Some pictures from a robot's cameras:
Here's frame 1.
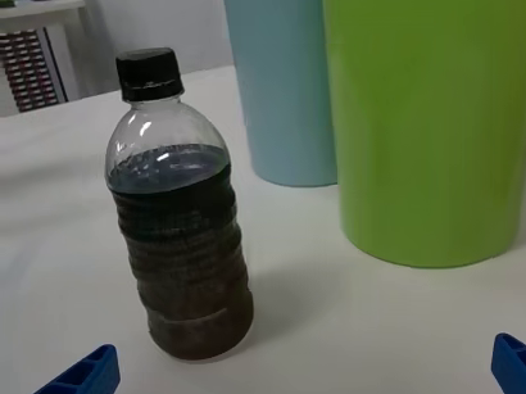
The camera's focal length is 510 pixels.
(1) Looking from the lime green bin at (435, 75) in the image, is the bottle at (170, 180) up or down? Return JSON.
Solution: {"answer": "down"}
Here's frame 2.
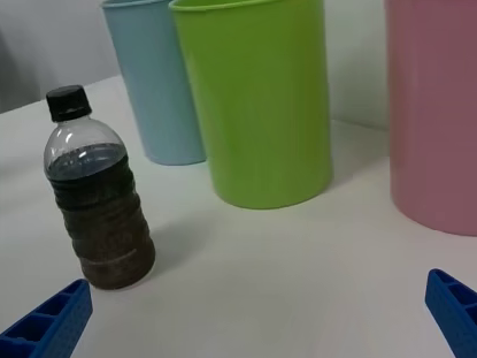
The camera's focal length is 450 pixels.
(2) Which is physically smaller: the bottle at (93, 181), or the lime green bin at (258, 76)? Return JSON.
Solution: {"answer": "bottle"}
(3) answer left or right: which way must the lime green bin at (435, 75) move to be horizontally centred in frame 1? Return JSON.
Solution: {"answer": "left"}
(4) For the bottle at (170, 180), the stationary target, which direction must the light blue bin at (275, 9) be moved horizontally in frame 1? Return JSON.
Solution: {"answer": "left"}
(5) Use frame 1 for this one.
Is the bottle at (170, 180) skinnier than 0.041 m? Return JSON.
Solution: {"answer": false}
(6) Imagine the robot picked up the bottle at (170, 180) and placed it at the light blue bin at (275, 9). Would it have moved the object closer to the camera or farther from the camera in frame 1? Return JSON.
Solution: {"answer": "farther"}
